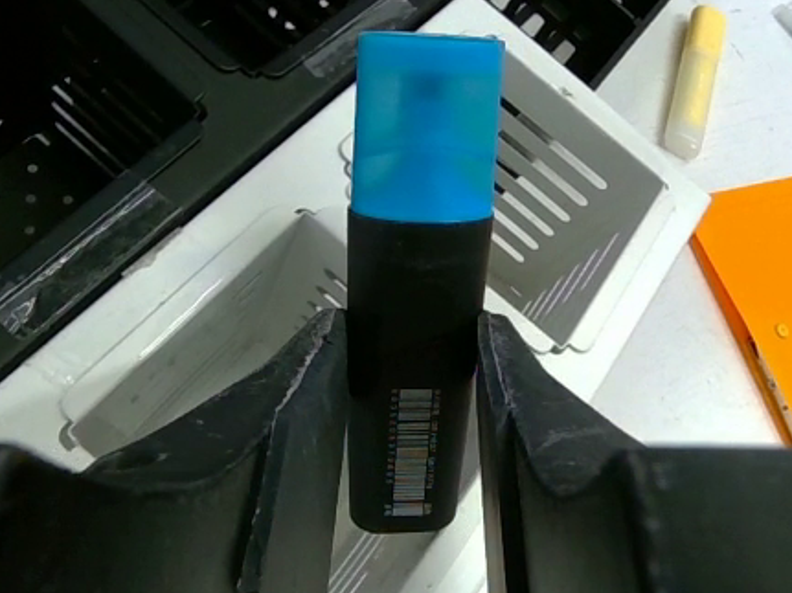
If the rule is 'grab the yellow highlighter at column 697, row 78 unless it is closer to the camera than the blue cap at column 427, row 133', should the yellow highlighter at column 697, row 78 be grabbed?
Yes
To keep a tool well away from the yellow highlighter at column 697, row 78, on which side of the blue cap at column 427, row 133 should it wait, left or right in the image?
Left
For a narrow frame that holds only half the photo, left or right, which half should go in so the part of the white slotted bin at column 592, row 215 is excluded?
Left
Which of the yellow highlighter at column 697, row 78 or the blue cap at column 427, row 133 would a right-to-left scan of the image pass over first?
The yellow highlighter
